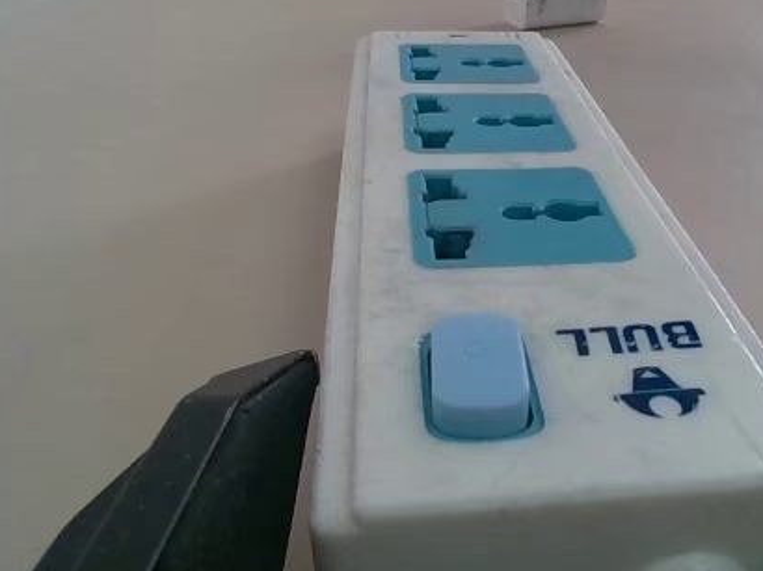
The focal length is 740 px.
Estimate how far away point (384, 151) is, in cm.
13.7
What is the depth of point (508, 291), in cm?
9.9
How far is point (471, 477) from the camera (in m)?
0.072
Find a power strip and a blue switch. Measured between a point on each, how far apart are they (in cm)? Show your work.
Power strip: pixel (568, 447), depth ≈ 7.6 cm
Blue switch: pixel (481, 393), depth ≈ 7.8 cm
Offset in the image plane ≈ 1.1 cm
Depth offset = 7.8 − 7.6 = 0.2 cm
Distance = √(offset in the image plane² + depth offset²) = √(1.1² + 0.2²) = 1.1 cm
